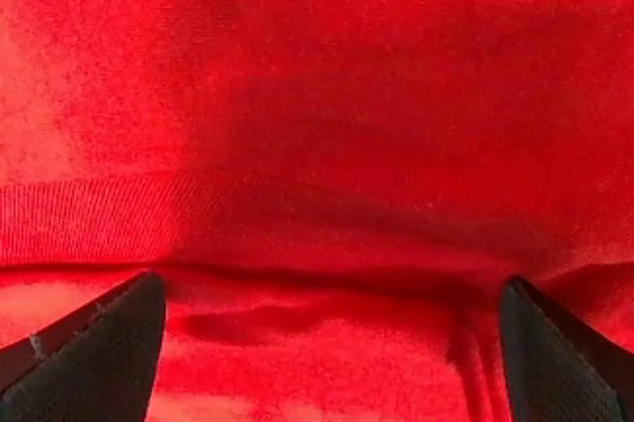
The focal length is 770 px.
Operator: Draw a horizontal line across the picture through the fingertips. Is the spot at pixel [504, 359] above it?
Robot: no
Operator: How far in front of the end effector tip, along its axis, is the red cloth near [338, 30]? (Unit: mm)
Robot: approximately 7 mm
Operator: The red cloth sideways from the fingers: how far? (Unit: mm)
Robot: 3 mm to the right
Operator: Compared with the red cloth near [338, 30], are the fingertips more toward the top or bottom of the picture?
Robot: bottom
